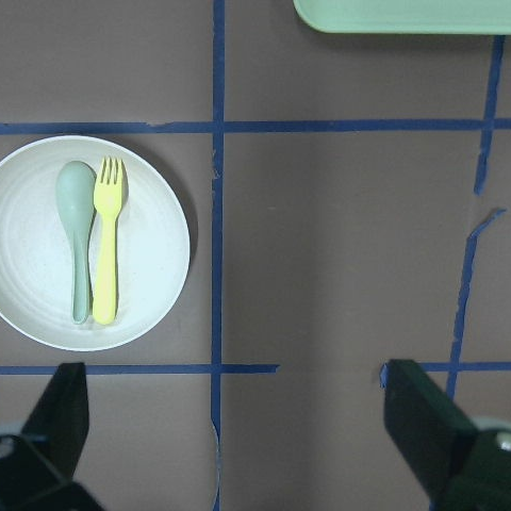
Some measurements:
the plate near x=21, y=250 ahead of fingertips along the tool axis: 12.1 in
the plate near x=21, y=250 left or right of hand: Left
